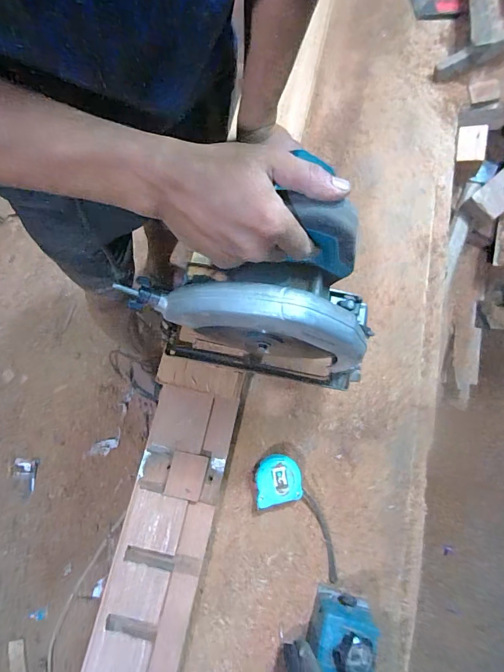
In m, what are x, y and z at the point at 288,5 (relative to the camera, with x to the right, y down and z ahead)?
(0.037, -0.338, 0.372)

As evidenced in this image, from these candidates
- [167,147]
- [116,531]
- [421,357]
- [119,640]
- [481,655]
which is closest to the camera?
[167,147]

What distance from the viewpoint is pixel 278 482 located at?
0.51 metres

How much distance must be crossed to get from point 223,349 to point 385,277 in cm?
34.3

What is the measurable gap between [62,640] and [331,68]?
5.028 feet

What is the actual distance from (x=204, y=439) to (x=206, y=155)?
1.175 feet

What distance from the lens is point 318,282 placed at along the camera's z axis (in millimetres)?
349

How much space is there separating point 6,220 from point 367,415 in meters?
1.26

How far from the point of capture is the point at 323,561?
51.9 centimetres

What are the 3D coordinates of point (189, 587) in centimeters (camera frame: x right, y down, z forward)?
(-7.7, 31.0, 44.9)

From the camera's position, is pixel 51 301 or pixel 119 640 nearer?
pixel 119 640

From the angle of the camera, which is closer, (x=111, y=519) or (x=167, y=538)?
(x=167, y=538)

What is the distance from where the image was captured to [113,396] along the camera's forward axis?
3.726 ft

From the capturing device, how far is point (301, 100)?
1.870ft

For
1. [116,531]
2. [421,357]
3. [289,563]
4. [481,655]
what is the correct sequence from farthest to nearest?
[481,655], [116,531], [421,357], [289,563]

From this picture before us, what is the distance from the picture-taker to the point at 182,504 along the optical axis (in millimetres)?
468

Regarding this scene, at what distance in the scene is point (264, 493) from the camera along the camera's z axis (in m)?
0.51

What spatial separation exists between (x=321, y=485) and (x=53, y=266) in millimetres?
1093

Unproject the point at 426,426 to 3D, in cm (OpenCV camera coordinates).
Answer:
(29.0, 15.0, 60.5)

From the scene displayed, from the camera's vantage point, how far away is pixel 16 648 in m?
0.99

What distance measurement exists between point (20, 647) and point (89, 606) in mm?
207

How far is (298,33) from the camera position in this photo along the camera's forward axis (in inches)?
15.98

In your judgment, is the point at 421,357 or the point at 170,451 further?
the point at 421,357
